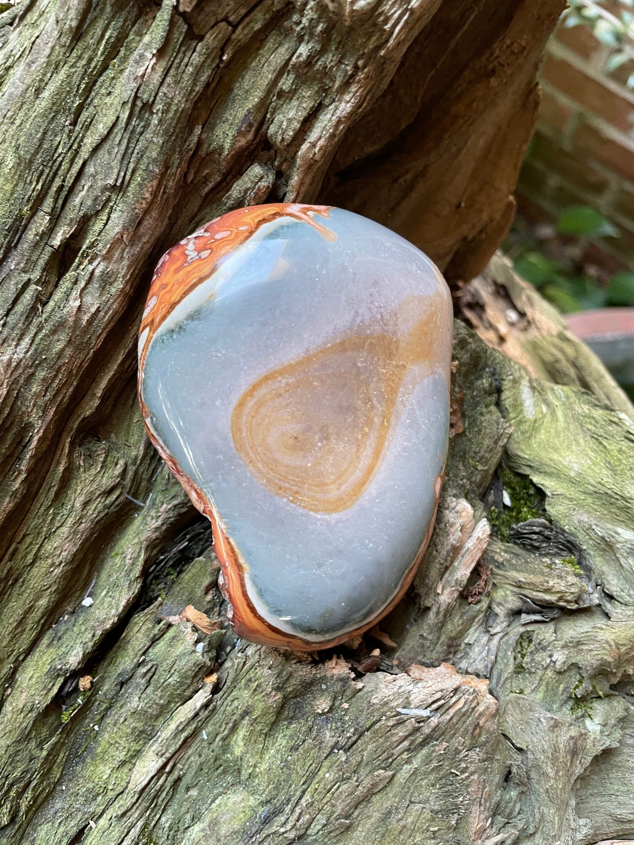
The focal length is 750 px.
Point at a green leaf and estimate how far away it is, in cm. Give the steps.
Pixel: (585, 223)
Opposite edges: (559, 217), (618, 231)
Apparent size = √((618 - 559)² + (231 - 217)²) = 61 px
True size ≈ 5.0 cm
Distance = focal length · true size / apparent size = 750 · 5.0 / 61 = 61.5 cm
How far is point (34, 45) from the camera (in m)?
0.283
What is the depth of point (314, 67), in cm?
28.5
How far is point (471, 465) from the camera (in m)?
0.343
